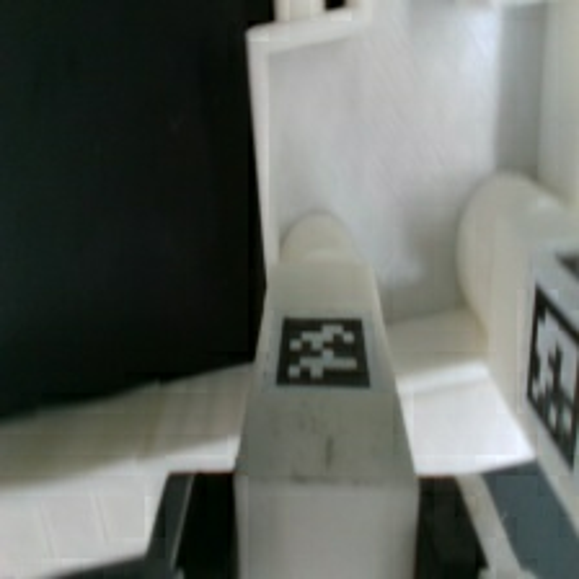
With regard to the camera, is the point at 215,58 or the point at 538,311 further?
the point at 215,58

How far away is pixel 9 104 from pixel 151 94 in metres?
0.049

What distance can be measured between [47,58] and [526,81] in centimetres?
16.6

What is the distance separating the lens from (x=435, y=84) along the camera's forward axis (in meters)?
0.144

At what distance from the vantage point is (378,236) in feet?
0.505

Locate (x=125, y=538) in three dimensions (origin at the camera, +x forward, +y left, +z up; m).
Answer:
(0.144, 0.059, -0.050)

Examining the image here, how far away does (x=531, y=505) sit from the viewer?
0.180 m

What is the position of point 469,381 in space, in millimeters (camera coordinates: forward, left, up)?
(138, -59, -18)

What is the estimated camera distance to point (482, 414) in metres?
0.140

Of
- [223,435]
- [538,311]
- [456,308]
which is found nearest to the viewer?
[538,311]

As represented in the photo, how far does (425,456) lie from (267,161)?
0.079 m

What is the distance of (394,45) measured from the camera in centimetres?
14.1

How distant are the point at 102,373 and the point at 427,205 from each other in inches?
5.18

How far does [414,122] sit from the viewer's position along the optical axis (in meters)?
0.146

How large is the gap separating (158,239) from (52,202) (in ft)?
0.125

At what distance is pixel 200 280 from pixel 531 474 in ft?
0.485

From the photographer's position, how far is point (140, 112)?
0.143 meters

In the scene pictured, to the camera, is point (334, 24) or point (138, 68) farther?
point (138, 68)

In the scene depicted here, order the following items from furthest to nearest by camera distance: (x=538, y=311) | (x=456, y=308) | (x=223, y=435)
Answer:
1. (x=456, y=308)
2. (x=223, y=435)
3. (x=538, y=311)

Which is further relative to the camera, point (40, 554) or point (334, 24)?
point (40, 554)

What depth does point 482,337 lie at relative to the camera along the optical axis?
142 millimetres

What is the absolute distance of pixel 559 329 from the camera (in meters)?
0.099

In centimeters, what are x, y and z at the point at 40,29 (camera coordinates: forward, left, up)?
(13.7, 8.5, 4.8)
